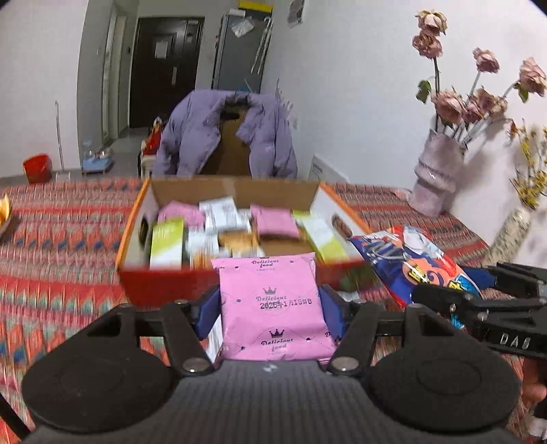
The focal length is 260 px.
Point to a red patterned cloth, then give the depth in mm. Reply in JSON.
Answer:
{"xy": [62, 239], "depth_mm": 320}

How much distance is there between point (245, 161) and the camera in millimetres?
1185

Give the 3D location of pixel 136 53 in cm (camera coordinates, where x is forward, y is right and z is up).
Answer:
(317.4, -234.1, 301.4)

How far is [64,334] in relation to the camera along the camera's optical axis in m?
0.197

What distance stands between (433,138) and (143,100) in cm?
465.2

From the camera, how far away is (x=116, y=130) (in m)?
3.295

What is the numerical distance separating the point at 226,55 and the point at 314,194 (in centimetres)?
267.5

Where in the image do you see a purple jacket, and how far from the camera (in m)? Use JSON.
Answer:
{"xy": [199, 131], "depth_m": 1.061}

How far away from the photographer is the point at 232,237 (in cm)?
37.5

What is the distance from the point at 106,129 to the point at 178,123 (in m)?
2.863

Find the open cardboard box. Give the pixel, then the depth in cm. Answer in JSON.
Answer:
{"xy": [144, 273], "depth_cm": 22.6}

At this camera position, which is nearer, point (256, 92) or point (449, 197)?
point (449, 197)

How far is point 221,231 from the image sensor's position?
38.9 cm

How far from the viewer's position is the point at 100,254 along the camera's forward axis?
0.317 meters

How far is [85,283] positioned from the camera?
266 millimetres

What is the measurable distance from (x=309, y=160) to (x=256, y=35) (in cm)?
188.8

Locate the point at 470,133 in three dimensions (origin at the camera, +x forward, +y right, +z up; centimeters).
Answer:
(49.3, 53.3, 25.3)

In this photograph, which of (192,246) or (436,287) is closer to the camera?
(436,287)

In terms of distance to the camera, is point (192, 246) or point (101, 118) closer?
point (192, 246)

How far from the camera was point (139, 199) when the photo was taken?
329mm
